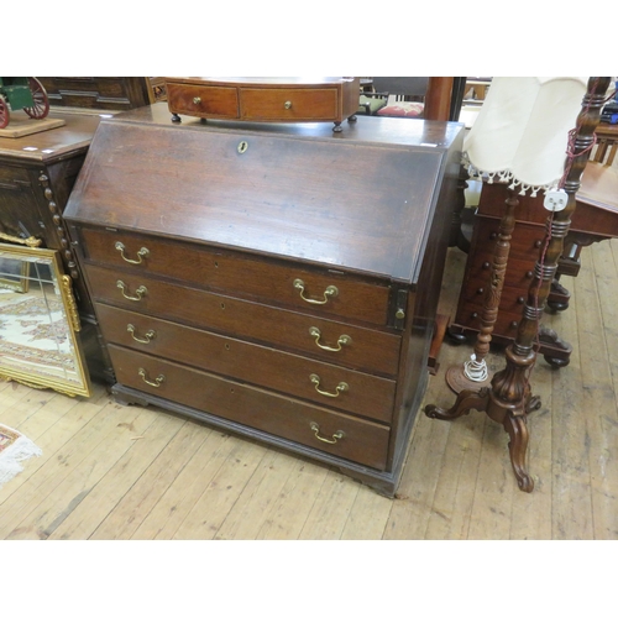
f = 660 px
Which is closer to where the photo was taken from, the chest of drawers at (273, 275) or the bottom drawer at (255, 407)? the chest of drawers
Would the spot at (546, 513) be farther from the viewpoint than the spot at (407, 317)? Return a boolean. true
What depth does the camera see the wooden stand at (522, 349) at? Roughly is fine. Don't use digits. six feet
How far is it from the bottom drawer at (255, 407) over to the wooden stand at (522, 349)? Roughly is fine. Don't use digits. three feet
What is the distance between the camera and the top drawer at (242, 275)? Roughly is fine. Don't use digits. six feet
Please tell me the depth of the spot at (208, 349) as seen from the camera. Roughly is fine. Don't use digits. six feet
